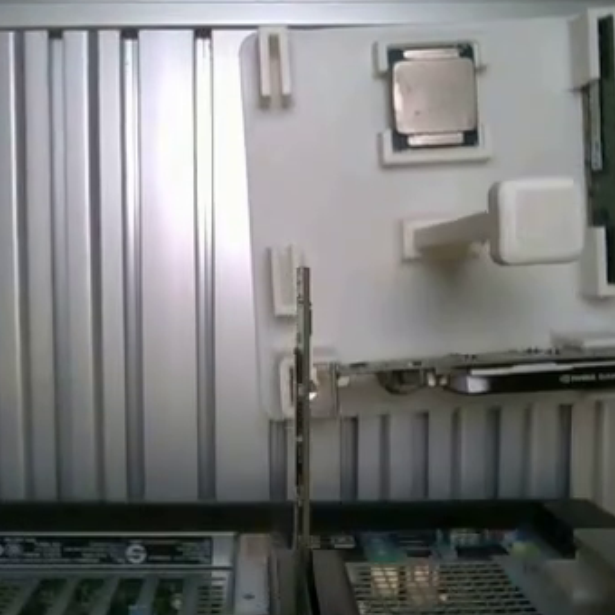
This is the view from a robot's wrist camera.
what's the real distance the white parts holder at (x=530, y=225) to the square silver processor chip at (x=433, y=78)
Approx. 15.5 centimetres
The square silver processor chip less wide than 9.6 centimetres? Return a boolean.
True
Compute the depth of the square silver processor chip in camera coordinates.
Approx. 36.4 centimetres
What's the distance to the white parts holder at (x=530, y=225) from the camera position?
Approx. 23.7 centimetres
